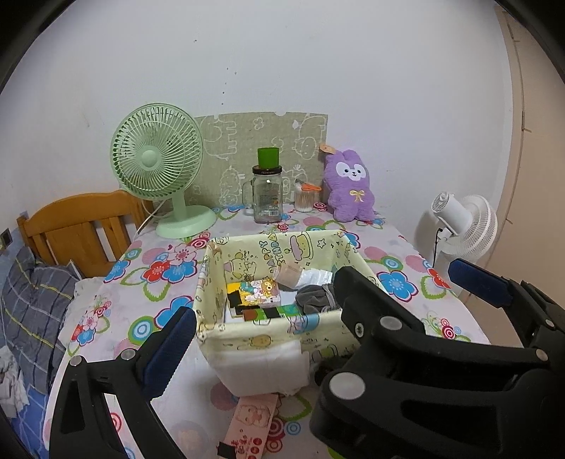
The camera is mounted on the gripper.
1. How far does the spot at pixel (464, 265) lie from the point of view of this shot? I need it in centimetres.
Its depth is about 11.5 centimetres.
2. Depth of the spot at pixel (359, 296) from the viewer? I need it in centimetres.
Approximately 7.9 centimetres.
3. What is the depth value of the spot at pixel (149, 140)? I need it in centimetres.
32.1 centimetres or so.
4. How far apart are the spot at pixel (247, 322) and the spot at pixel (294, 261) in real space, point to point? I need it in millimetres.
approx 161 millimetres
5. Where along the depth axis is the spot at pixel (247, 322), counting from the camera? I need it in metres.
Somewhere near 0.174 metres.
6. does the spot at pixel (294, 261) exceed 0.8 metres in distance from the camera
No.
